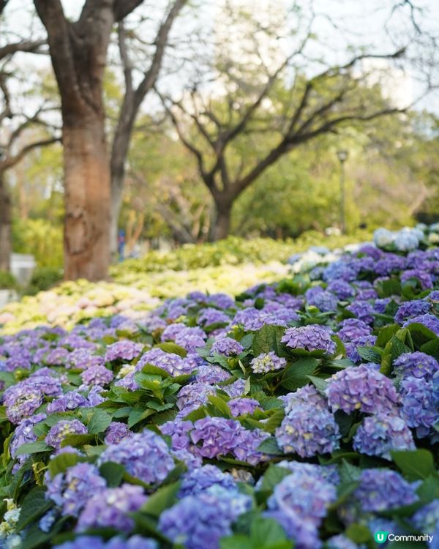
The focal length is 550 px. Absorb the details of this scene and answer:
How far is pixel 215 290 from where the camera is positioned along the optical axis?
485cm

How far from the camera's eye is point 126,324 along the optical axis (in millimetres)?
3748

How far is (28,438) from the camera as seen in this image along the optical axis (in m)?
2.09

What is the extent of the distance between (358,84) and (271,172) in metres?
8.51

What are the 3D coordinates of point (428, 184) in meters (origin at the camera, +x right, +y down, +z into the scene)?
(11.08, -4.79, 29.08)

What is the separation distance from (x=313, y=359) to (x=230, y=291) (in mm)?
2541

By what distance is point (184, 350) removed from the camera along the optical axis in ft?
8.69

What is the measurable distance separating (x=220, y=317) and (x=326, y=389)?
62.3 inches

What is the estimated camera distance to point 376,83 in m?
13.6

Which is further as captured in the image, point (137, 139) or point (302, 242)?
point (137, 139)

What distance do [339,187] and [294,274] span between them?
90.5ft

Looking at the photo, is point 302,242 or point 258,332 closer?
point 258,332

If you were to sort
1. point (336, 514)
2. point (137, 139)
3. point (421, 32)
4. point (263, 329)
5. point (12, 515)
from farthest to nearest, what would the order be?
1. point (137, 139)
2. point (421, 32)
3. point (263, 329)
4. point (12, 515)
5. point (336, 514)

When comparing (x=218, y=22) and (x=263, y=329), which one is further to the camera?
(x=218, y=22)

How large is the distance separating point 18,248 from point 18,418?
24.4m

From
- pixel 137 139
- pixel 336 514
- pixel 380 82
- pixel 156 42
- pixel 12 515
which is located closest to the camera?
pixel 336 514

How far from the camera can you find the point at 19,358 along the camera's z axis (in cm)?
338

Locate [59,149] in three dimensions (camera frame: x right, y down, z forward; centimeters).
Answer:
(-627, -489, 2150)

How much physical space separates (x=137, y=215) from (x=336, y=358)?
36.8 meters

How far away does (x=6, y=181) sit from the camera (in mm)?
18297

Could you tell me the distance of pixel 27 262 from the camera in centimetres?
2323

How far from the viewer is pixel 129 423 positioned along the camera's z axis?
200 cm

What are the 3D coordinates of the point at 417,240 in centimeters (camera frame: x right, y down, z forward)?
(169, -29, 469)
